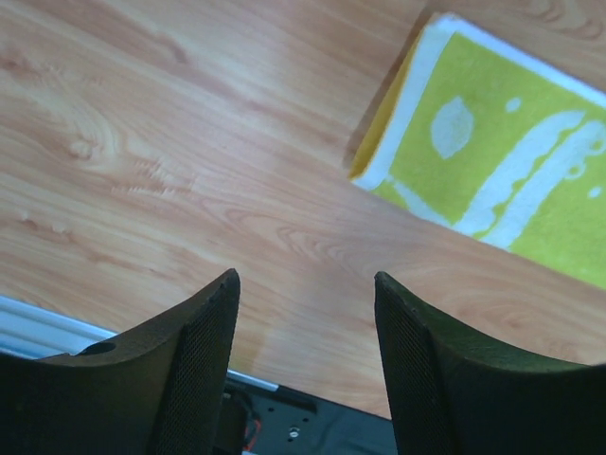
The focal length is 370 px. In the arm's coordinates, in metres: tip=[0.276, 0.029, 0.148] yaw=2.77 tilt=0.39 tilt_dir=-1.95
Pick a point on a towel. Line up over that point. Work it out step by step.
Towel: pixel (485, 141)
Going straight down, the gripper lands at: (307, 173)
Gap right in the picture ≈ 0.123 m
Gap up in the picture ≈ 0.026 m
Picture right, in the arm's axes = (cos(yaw), sin(yaw)) = (cos(2.77), sin(2.77)) = (-0.932, 0.363)
Picture up, in the arm's axes = (-sin(yaw), cos(yaw)) = (-0.363, -0.932)
Move = gap right × picture right + gap up × picture up = 0.123 × (-0.932, 0.363) + 0.026 × (-0.363, -0.932) = (-0.124, 0.020) m
Goal = tip + move = (0.276, 0.029) + (-0.124, 0.020) = (0.152, 0.049) m
Distance to move = √((-0.124)² + 0.020²) = 0.126 m
Lined up to begin with (within 0.02 m)? 0.126 ≥ 0.02, so no
